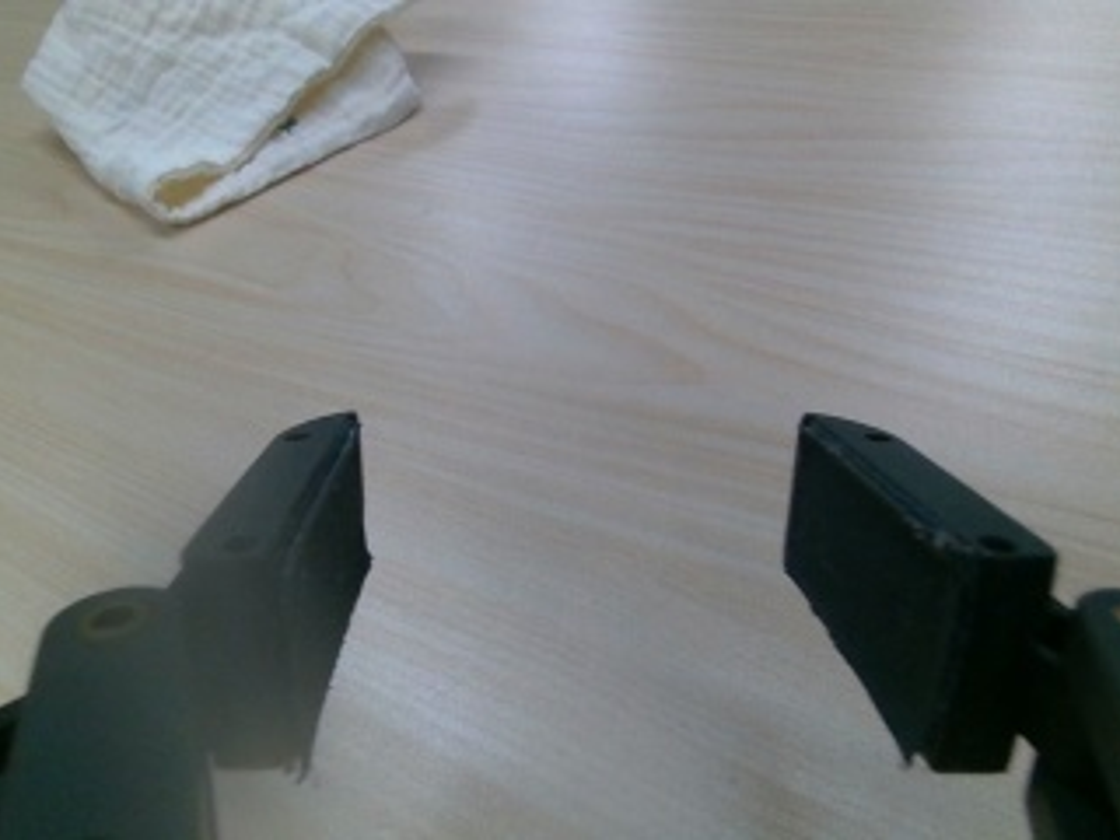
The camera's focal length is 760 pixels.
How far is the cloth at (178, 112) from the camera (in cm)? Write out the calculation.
Physical size ≈ 14.0 cm
Opposite edges: (50, 112), (411, 112)
Size in the image = 411 − 50 = 361 px
Depth = focal length × physical size / size in the image = 760 × 14.0 / 361 = 29.5 cm
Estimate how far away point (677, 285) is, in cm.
20.9
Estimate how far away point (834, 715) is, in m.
0.128
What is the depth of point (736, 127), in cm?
26.0
